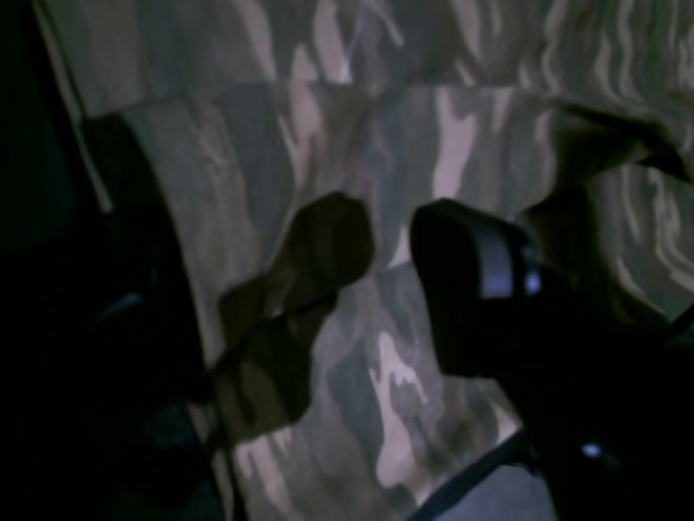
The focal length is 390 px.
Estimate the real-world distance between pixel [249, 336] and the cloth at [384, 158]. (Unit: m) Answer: approx. 0.079 m
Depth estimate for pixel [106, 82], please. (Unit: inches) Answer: approx. 4.4 in
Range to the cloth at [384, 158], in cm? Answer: approx. 14.4 cm
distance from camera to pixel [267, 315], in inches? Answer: approx. 5.2 in
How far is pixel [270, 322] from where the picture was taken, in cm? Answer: approx. 13.5 cm
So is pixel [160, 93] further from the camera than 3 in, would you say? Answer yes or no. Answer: yes
